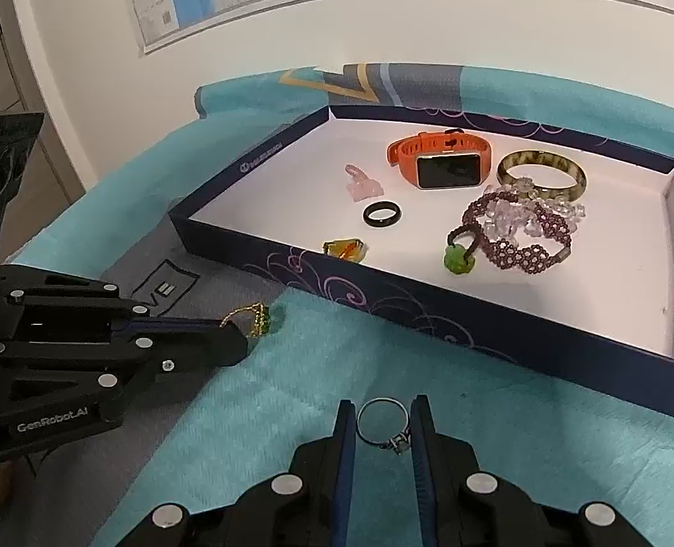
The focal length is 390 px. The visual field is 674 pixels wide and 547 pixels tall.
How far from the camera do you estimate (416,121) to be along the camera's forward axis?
29.8 cm

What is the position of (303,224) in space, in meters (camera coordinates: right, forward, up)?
(-0.021, 0.244, 0.031)

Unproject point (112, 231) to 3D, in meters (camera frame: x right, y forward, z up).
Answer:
(-0.213, 0.323, 0.044)

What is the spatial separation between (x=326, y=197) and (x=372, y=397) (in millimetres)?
155

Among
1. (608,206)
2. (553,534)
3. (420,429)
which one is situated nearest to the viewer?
(553,534)

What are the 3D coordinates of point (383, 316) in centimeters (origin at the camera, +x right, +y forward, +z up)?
(2.1, 17.1, -1.9)

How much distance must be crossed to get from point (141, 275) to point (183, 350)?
131mm

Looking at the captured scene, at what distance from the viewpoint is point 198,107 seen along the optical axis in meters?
0.577

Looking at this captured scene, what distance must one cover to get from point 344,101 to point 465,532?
1.490 ft

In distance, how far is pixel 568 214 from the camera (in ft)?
0.624

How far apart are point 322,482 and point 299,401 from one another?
76 millimetres

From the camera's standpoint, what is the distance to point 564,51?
0.269 metres

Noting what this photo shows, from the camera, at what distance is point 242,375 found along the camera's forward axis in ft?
0.554

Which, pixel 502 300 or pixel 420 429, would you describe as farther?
pixel 502 300

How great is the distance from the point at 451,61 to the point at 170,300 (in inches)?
13.43

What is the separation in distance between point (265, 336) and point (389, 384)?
0.219ft

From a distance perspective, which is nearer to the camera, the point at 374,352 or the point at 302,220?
the point at 374,352

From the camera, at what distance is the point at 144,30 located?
22.68 inches

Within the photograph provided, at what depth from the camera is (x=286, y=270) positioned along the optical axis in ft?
0.636

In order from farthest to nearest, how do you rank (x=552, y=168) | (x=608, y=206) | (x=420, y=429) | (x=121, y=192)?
(x=121, y=192) → (x=552, y=168) → (x=608, y=206) → (x=420, y=429)

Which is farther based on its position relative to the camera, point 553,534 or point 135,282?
point 135,282

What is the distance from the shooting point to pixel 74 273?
0.938 ft

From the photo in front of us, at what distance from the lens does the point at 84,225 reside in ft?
1.170
